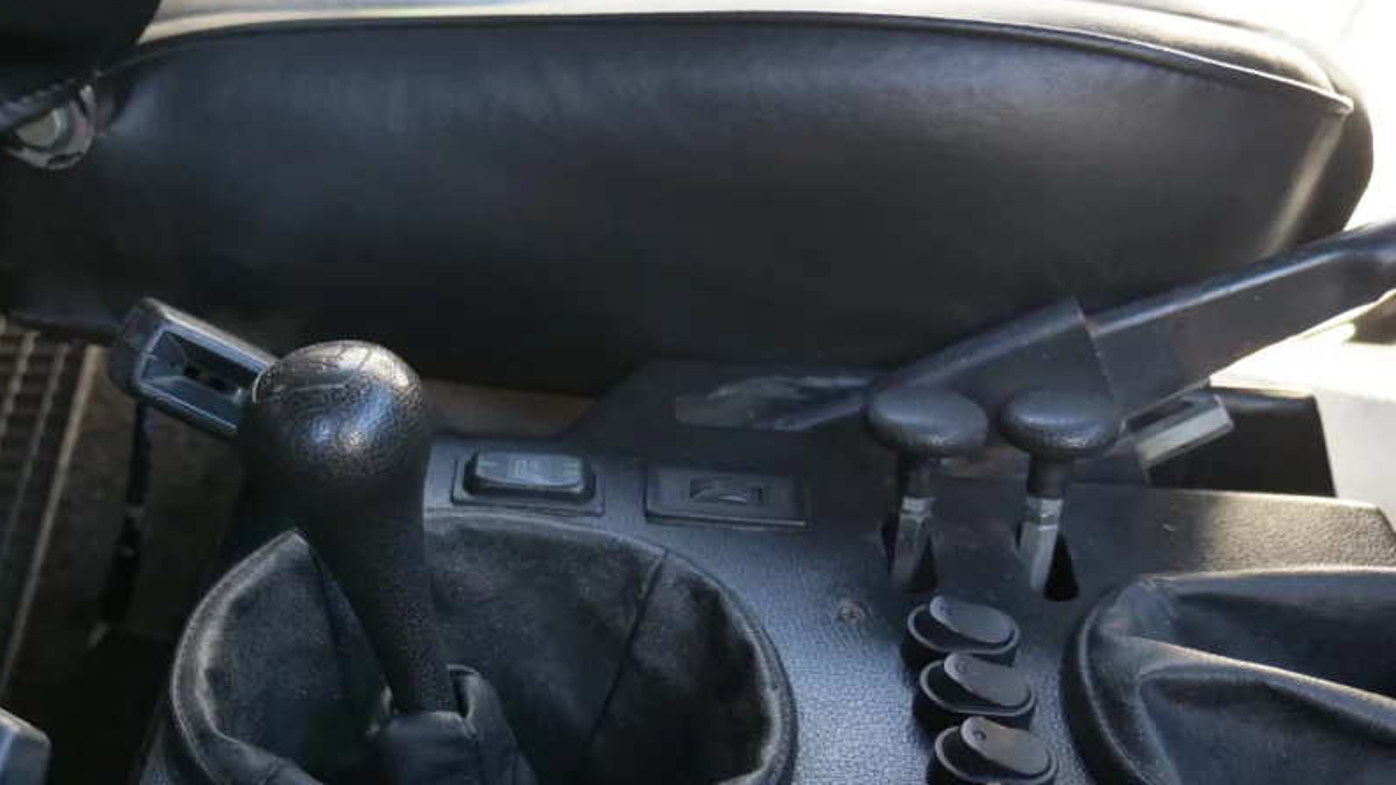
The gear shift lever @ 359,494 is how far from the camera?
About 26.4 inches.
